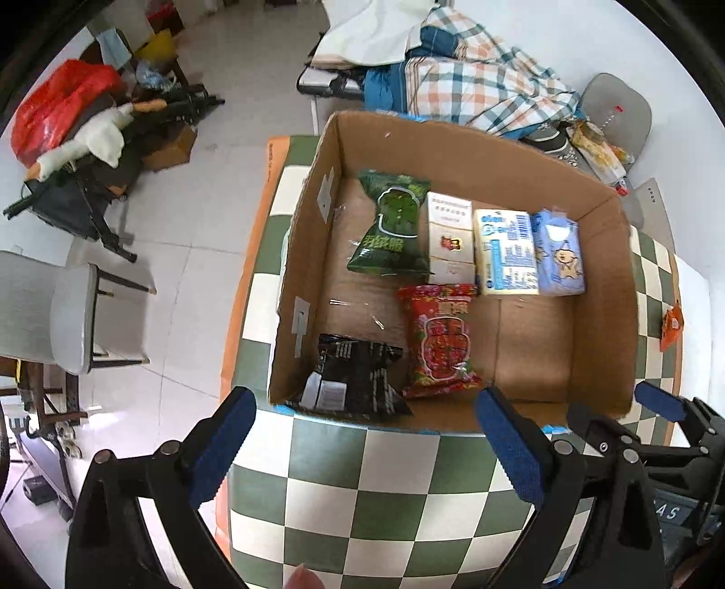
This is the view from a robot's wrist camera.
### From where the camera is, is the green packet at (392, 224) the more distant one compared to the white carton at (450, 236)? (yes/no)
No

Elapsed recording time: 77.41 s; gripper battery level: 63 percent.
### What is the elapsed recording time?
The elapsed recording time is 77.41 s.

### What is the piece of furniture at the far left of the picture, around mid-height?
A grey chair.

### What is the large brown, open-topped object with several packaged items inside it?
It is a cardboard box.

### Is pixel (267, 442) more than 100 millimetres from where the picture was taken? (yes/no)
Yes

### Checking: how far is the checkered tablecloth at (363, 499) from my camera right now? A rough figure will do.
Around 265 millimetres

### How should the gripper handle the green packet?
It should grip the packet gently so that the packaging is not crushed or torn.

